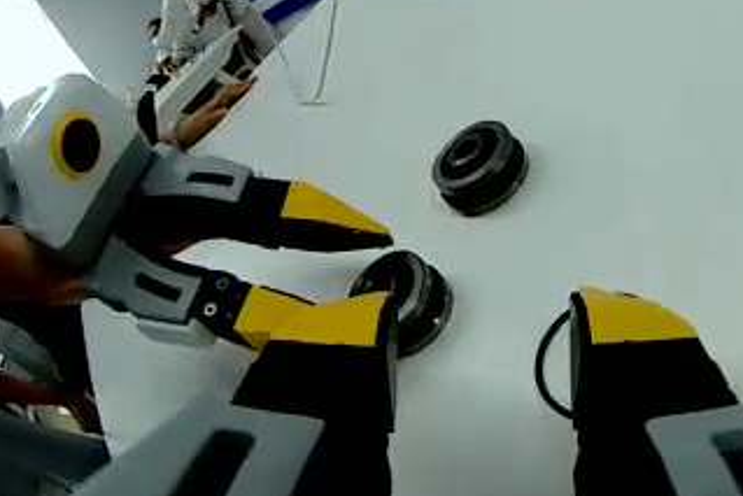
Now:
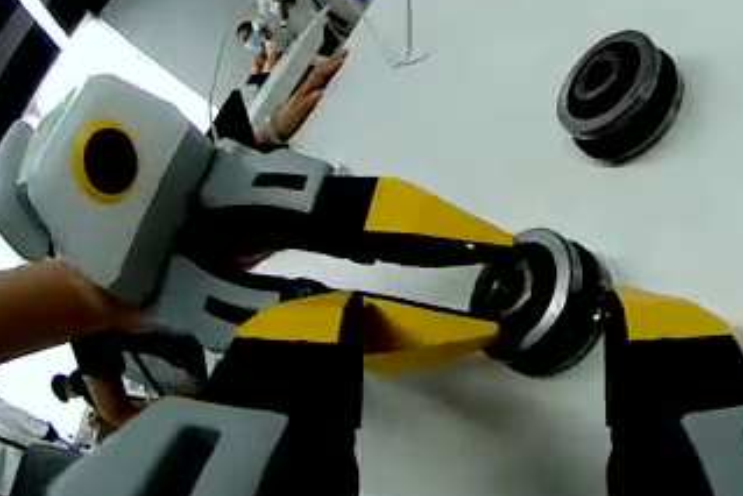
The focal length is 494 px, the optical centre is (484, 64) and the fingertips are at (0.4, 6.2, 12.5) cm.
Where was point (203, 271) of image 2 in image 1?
[134, 251]
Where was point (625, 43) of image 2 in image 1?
[489, 129]
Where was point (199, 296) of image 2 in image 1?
[130, 272]
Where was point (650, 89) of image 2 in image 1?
[500, 166]
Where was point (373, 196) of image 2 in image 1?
[287, 196]
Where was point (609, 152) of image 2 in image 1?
[463, 206]
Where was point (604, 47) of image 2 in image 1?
[473, 130]
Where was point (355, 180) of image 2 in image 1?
[272, 182]
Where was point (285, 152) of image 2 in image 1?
[204, 156]
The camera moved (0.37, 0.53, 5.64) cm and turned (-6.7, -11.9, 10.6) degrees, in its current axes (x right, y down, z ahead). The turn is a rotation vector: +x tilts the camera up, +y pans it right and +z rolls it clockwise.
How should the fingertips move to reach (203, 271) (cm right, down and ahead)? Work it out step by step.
In image 1: (134, 251)
Lens distortion: too large to triangulate
Depth by eye ≈ 13.9 cm
Right of the camera ≈ -9.7 cm
Down from the camera ≈ 7.1 cm
Offset = (right, down, depth) - fingertips = (-9.7, 7.1, 13.9) - (0.4, 6.2, 12.5) = (-10.1, 0.9, 1.4) cm
Is that point where the fingertips would close? no
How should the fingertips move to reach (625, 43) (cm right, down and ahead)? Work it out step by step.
In image 1: (489, 129)
Lens distortion: too large to triangulate
Depth by eye ≈ 16.1 cm
Right of the camera = (x - centre x) · depth / focal length = (625 - 484) · 16.1 / 494 = 4.6 cm
Down from the camera = (y - centre y) · depth / focal length = (43 - 64) · 16.1 / 494 = -0.7 cm
Offset = (right, down, depth) - fingertips = (4.6, -0.7, 16.1) - (0.4, 6.2, 12.5) = (4.2, -6.9, 3.6) cm
Is that point where the fingertips would close? no
